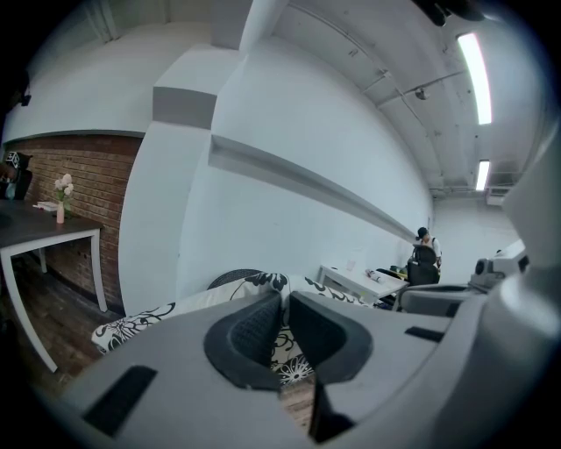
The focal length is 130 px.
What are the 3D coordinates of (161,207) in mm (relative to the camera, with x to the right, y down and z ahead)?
(-643, -91, 560)

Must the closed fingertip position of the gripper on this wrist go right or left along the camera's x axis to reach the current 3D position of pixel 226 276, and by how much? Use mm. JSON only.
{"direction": "left", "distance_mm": 386}

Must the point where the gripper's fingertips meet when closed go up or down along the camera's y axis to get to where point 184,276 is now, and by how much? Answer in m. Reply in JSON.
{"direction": "down", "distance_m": 0.306}

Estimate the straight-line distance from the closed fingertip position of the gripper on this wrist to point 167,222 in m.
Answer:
0.779

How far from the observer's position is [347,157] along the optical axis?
1.074 m

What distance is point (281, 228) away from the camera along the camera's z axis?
1.035 meters

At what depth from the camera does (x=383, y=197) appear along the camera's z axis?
4.441ft

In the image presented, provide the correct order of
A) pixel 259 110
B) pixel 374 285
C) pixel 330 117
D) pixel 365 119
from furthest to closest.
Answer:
pixel 365 119 > pixel 330 117 > pixel 374 285 > pixel 259 110

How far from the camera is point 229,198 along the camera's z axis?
872mm

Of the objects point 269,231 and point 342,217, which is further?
point 342,217

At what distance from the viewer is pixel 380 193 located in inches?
52.22

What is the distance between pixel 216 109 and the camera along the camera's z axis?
0.549 metres

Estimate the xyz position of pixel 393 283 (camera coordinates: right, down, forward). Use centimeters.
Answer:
(97.7, 52.4, 90.6)

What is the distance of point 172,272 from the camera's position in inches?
23.47

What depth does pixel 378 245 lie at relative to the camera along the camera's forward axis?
5.262 ft

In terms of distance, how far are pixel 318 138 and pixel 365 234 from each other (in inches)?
47.43

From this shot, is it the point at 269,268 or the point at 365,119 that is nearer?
the point at 269,268

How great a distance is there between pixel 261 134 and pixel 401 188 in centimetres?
212.1

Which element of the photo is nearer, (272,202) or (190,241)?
(190,241)

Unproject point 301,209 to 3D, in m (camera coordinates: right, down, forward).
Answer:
(0.157, -0.127, 1.089)

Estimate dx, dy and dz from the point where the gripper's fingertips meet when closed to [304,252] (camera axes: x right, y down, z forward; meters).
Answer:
(0.187, 0.189, 1.020)

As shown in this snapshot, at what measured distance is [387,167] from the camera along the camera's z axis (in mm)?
1400

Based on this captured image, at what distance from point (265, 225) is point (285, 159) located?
1.632ft

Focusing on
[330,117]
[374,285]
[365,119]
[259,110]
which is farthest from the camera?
[365,119]

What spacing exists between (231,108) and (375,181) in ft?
5.028

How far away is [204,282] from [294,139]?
121.8 centimetres

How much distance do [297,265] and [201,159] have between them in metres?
1.051
